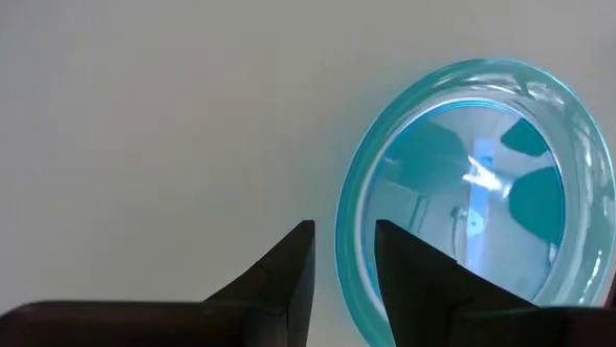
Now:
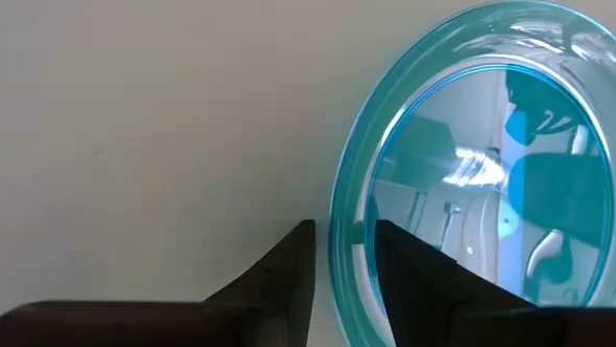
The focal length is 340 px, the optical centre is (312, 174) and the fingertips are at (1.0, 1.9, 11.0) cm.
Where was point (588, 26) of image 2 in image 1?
[540, 78]
